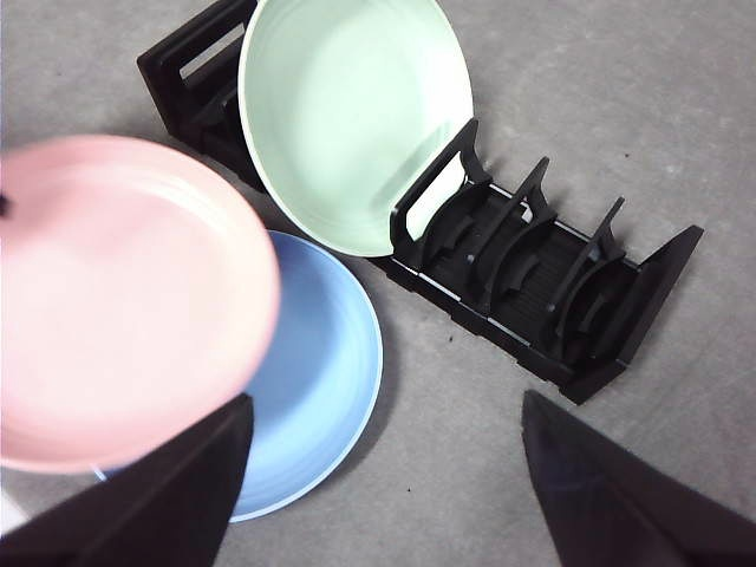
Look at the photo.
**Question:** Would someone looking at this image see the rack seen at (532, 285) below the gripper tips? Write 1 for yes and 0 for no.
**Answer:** 0.

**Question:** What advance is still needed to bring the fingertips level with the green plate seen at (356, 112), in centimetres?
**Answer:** About 29.8 centimetres along the axis.

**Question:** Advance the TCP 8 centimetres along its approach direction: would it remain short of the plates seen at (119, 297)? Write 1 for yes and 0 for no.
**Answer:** 1

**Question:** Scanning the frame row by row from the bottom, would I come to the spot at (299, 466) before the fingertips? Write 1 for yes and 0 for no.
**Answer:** 1.

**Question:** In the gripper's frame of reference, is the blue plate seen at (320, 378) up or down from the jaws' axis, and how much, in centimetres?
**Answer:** The TCP, moving up or down in gripper coordinates to center on the blue plate seen at (320, 378), needs to go 12.1 centimetres down.

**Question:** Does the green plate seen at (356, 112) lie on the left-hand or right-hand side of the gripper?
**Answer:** left

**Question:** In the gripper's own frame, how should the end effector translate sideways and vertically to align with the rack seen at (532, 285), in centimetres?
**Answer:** The sideways and vertical offset from the gripper's axis to the rack seen at (532, 285) is 10.9 centimetres to the right and 7.5 centimetres down.

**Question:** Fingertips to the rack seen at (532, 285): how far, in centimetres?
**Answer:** Roughly 29.9 centimetres.

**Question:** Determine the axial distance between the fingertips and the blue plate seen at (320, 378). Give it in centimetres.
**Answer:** It's 21.1 centimetres.

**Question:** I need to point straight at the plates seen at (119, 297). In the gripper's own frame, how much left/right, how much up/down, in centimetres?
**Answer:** The alignment correction needed for the plates seen at (119, 297) in the end effector's frame is 16.2 centimetres to the left and 5.4 centimetres down.

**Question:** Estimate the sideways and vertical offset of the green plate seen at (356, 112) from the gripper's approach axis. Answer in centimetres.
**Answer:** Go 2.3 centimetres to the left and 4.7 centimetres up.

